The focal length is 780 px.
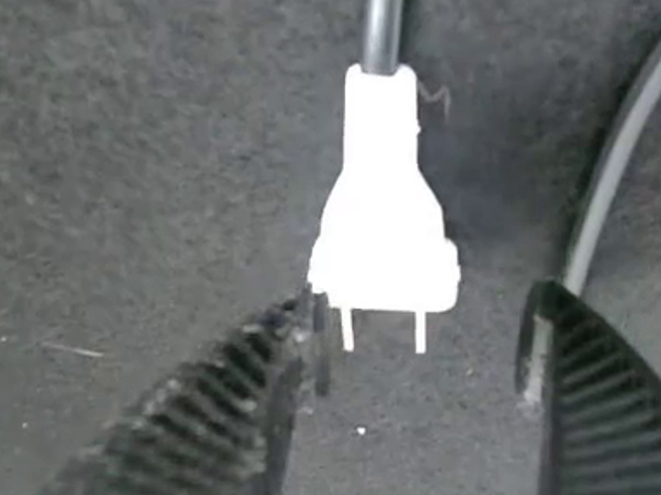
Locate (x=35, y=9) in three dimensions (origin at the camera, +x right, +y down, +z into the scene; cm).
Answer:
(-3.9, -3.2, 10.6)

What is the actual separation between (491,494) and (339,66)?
118 millimetres

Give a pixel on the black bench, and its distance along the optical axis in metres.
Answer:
(50,66), 0.112 metres

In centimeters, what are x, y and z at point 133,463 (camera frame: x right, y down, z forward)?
(-2.3, 2.5, 9.5)

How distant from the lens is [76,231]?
13.5 cm

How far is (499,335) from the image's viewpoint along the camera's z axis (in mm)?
145

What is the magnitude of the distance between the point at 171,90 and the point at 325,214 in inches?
1.11

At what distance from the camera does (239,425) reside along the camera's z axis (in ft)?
0.33

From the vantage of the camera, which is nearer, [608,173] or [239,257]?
[608,173]

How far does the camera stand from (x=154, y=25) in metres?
0.11

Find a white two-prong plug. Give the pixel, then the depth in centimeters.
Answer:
(384,237), 11.2 centimeters

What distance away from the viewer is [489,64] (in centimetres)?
10.6

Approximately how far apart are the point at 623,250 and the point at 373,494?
0.09 m

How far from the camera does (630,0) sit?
0.320ft

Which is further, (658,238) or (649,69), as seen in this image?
(658,238)

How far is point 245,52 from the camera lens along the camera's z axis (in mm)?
108

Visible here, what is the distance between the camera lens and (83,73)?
4.43 inches

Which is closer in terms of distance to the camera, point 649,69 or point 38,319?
point 649,69
